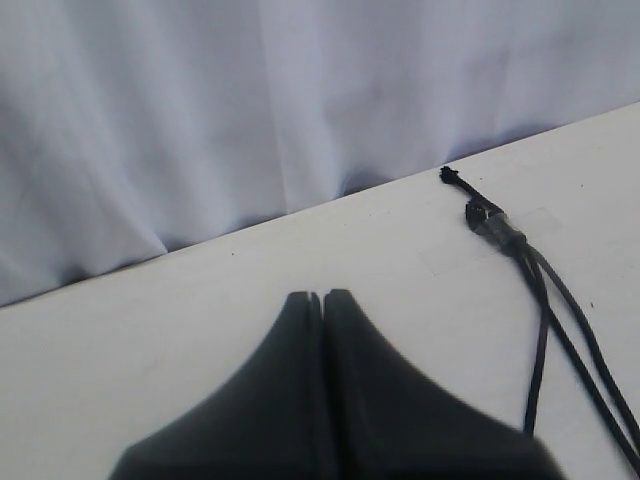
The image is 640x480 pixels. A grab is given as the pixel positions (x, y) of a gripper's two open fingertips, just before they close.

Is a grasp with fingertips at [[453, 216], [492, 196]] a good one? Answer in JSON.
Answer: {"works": true}

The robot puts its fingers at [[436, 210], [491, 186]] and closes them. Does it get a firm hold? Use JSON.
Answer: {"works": false, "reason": "off_balance"}

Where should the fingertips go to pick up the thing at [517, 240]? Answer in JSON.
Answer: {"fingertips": [[466, 230], [509, 212]]}

